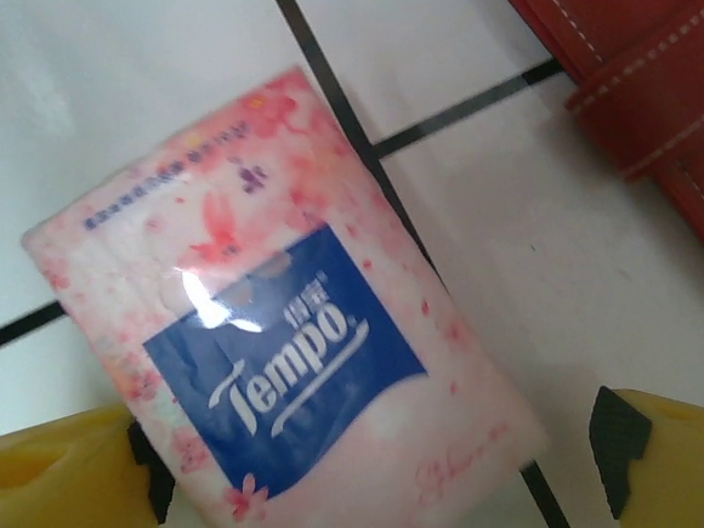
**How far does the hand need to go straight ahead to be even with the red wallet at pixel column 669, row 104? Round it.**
Estimated 3 cm.

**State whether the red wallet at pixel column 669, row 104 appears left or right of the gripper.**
Pretty sure it's right.

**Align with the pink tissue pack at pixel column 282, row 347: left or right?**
Left for the pink tissue pack at pixel column 282, row 347.

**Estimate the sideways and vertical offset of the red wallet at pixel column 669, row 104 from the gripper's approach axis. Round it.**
You'd move 5 cm right and 5 cm up.

